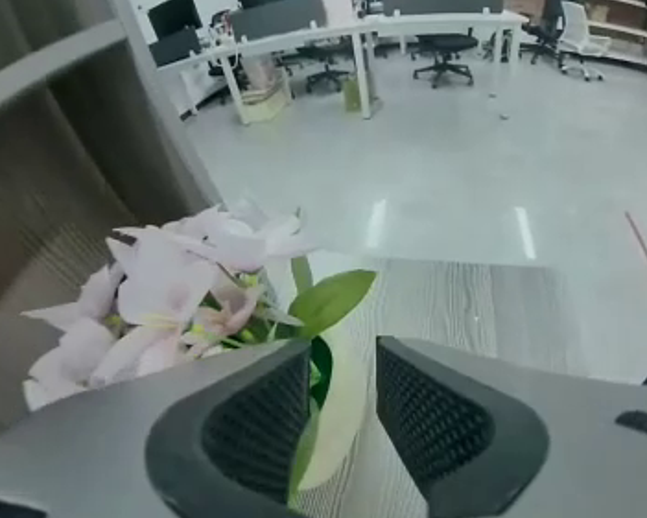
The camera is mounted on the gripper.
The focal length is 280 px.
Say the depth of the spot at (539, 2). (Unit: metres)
Roughly 2.157 metres.
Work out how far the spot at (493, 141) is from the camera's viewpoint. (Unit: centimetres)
It's 163.8 centimetres away.
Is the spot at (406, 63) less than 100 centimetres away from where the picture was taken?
No
